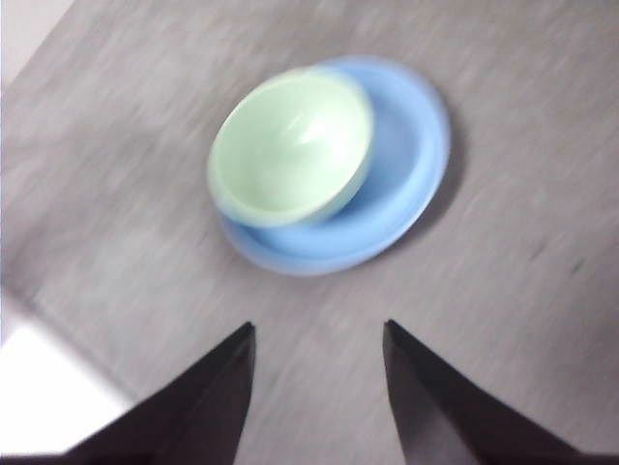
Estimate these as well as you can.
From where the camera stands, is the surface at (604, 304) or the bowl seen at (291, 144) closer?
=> surface at (604, 304)
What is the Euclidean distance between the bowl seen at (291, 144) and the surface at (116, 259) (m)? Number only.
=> 0.215
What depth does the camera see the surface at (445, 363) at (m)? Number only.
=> 0.096
